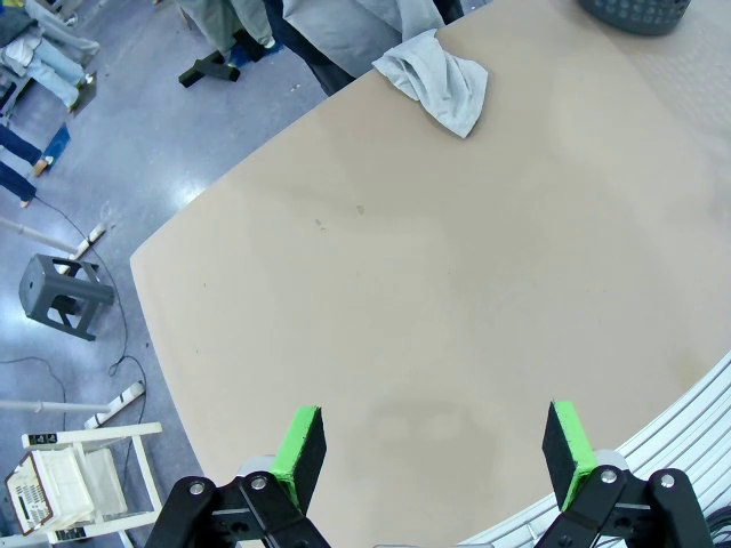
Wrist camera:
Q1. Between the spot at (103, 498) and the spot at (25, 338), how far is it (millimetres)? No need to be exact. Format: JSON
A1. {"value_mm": 1367}

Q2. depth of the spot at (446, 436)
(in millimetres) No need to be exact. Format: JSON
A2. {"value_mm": 423}

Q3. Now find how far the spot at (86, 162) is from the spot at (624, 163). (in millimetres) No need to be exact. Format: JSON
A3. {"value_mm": 2695}

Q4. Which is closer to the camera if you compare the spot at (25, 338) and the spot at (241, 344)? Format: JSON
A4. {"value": "spot at (241, 344)"}

